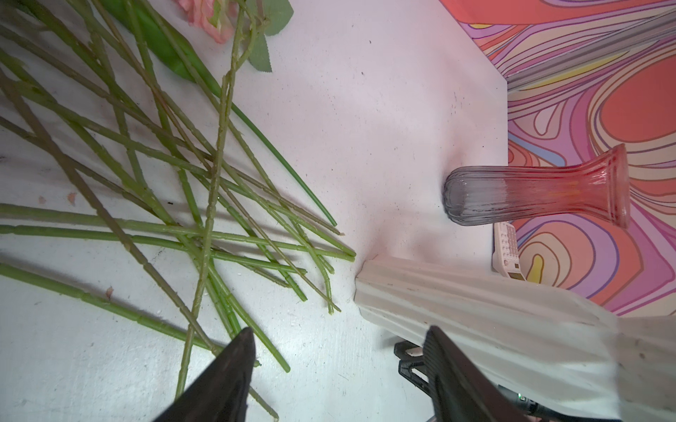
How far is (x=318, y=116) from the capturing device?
27.2cm

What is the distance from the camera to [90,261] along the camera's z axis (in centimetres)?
15.7

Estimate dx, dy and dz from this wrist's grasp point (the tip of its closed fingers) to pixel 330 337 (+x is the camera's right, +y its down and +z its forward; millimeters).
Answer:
(-10, 90, 180)

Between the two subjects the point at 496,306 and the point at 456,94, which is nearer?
the point at 496,306

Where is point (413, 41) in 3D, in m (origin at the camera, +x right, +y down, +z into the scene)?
(0.122, -0.258, 0.393)

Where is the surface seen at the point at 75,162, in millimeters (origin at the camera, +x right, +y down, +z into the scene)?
(-172, -27, 154)

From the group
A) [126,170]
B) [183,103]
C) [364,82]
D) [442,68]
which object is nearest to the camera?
[126,170]

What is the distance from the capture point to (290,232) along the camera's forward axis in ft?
0.730

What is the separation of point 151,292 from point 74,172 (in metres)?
0.090

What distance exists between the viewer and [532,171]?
1.139ft

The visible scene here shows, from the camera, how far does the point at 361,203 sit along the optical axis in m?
0.310

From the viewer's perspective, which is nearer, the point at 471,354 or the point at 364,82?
the point at 471,354

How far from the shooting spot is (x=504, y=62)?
65.0 cm

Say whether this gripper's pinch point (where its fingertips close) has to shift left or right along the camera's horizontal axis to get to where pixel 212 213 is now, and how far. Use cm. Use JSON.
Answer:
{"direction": "left", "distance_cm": 9.1}

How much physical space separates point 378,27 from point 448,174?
0.262 metres

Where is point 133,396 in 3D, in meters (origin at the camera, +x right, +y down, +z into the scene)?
(-0.147, 0.126, 0.168)

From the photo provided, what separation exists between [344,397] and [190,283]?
0.222m

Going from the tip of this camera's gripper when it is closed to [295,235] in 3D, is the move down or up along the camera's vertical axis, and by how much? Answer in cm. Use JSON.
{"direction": "up", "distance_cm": 2.6}

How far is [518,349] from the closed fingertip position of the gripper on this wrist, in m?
0.143

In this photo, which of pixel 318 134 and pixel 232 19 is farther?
pixel 318 134

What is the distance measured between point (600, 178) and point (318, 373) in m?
0.393

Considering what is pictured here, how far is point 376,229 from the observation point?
1.066 feet

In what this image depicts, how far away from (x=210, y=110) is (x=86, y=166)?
3.58 inches

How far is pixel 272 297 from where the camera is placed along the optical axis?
23.3 cm

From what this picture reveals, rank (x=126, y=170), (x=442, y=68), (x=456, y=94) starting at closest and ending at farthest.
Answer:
(x=126, y=170) < (x=442, y=68) < (x=456, y=94)

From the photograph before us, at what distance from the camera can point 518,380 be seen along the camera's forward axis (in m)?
0.161

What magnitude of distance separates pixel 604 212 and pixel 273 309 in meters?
0.399
